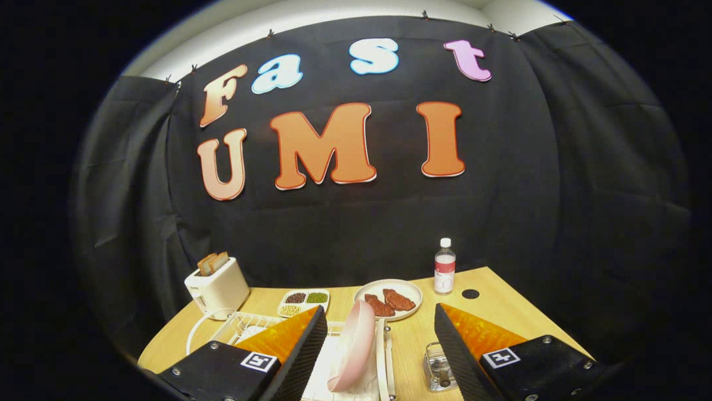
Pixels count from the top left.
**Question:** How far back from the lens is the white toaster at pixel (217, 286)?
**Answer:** 454 millimetres

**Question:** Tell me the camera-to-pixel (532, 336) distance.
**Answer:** 248 millimetres

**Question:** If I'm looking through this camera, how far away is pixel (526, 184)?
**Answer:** 611 millimetres

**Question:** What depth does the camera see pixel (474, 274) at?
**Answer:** 620 millimetres

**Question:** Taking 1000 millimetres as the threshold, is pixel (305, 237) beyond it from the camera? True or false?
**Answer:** false

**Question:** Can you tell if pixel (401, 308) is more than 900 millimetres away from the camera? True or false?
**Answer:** false

